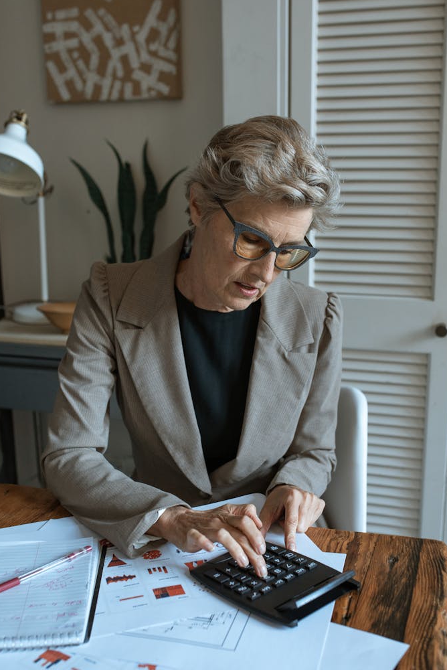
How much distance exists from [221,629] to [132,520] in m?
0.27

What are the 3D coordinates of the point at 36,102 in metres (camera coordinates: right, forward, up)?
(-0.77, 2.62, 0.95)

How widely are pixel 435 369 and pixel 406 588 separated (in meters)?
1.13

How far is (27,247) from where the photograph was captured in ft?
9.03

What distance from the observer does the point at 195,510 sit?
1.06 meters

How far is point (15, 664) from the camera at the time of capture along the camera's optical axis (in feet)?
2.41

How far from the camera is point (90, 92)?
2496 mm

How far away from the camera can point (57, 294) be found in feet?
8.97

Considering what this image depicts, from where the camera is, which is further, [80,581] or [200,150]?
[200,150]

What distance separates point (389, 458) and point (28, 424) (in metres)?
1.64

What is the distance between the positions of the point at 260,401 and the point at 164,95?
4.93 ft

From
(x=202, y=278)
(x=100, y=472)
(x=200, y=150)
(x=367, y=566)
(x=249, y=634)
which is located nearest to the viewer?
(x=249, y=634)

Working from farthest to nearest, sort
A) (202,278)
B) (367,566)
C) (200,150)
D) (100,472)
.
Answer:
(200,150) → (202,278) → (100,472) → (367,566)

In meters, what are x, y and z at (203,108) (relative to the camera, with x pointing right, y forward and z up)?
(-0.08, 2.38, 0.85)

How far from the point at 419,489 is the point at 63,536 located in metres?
1.31

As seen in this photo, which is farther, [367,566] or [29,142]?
[29,142]

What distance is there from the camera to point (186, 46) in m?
2.35

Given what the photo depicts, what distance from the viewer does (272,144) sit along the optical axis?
3.83 ft

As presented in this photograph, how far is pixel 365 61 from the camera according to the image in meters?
1.86

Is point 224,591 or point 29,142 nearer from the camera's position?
point 224,591

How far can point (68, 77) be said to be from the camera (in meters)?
2.51

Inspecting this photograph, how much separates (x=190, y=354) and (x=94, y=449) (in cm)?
30

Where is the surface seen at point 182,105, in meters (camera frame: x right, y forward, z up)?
(-0.15, 2.40, 0.87)
